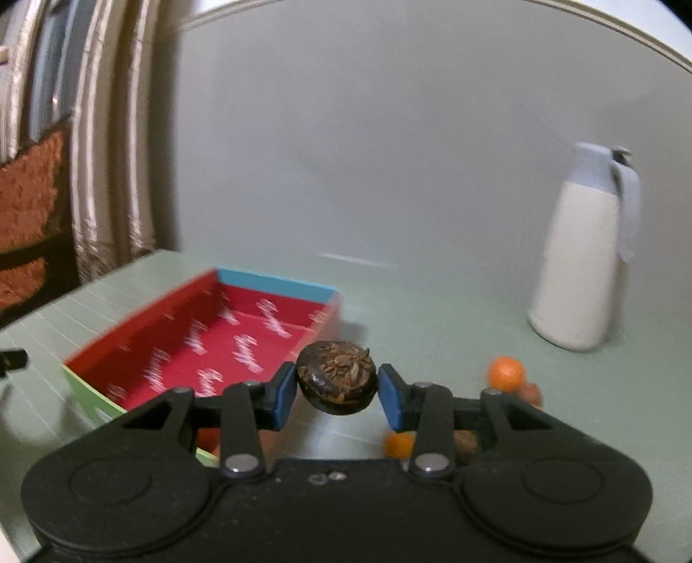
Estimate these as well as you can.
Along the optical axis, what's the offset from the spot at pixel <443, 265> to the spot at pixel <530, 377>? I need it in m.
-0.197
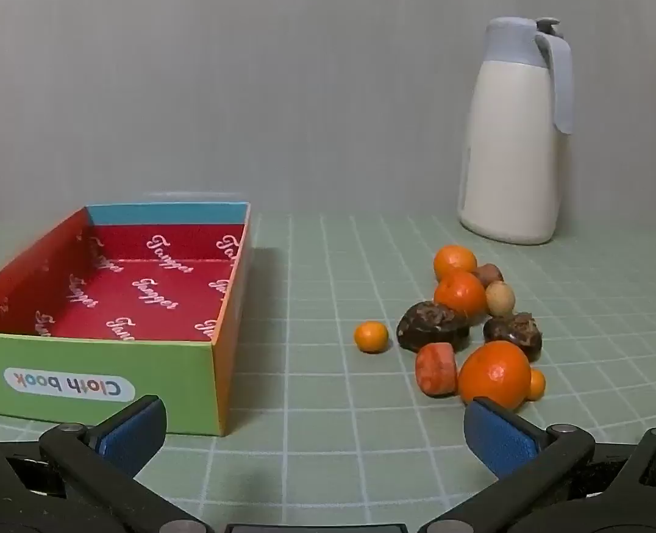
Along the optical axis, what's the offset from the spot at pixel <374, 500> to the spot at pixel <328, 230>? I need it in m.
0.334
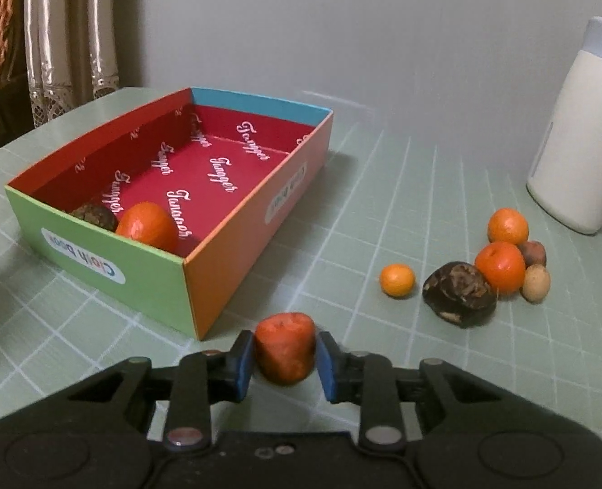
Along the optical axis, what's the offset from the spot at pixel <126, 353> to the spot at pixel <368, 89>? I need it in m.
0.307
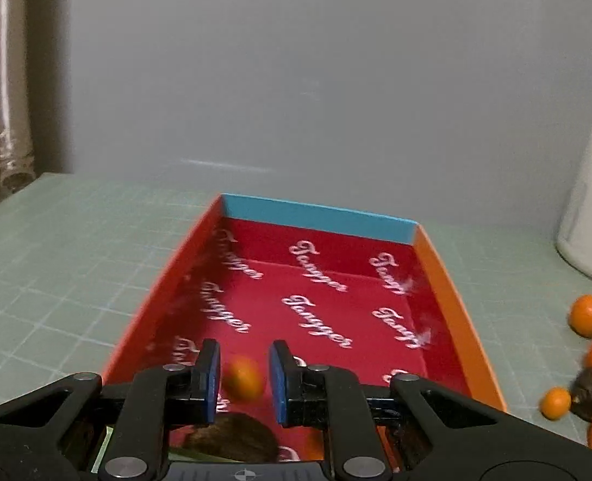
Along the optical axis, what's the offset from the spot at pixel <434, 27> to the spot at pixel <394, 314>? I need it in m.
-0.134
